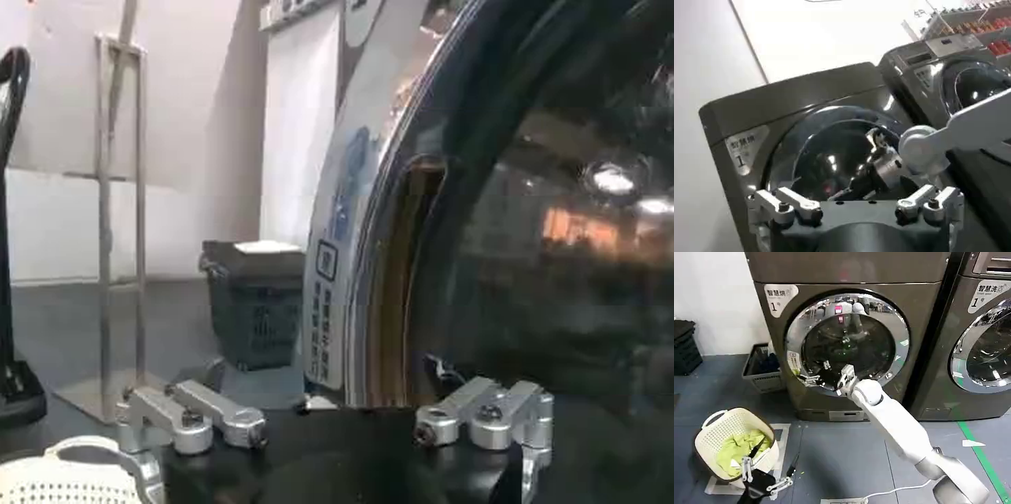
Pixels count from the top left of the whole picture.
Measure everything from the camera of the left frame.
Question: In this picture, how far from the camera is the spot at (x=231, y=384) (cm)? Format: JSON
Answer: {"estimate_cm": 146.0}

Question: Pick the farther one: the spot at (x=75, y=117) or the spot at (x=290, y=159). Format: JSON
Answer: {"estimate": "spot at (x=290, y=159)"}

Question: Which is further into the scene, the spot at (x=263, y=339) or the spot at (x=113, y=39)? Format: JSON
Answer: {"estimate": "spot at (x=263, y=339)"}

